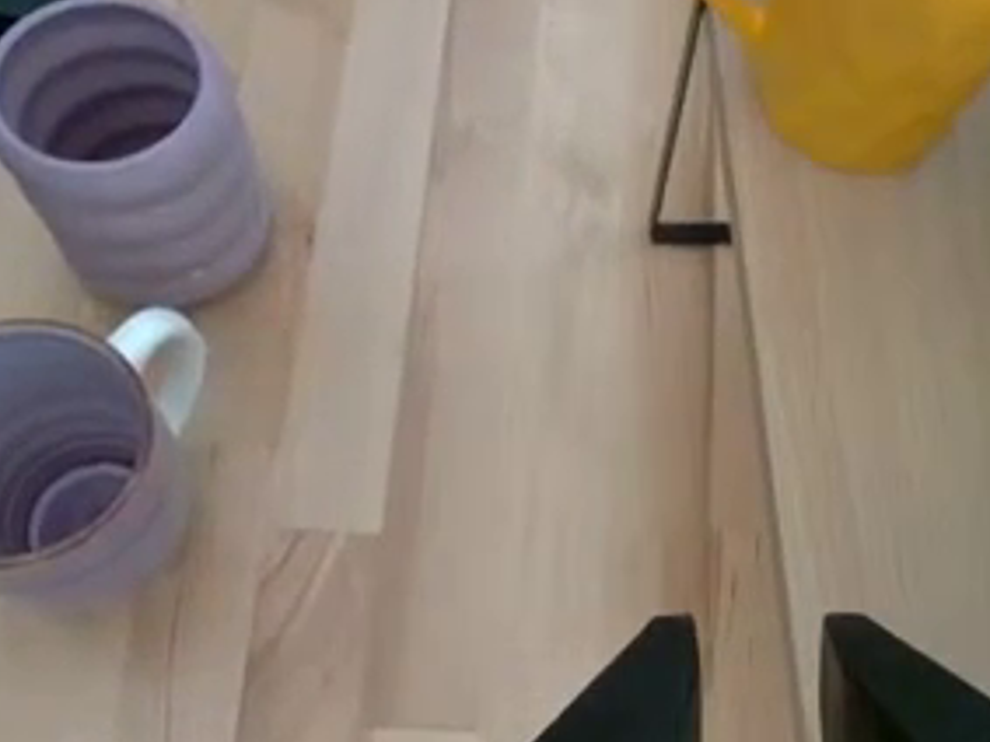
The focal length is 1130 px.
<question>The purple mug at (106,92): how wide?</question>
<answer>Just about 8.5cm.</answer>
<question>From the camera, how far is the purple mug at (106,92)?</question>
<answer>It's about 44.6cm away.</answer>
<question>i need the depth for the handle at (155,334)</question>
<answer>I'd estimate 39.7cm.</answer>
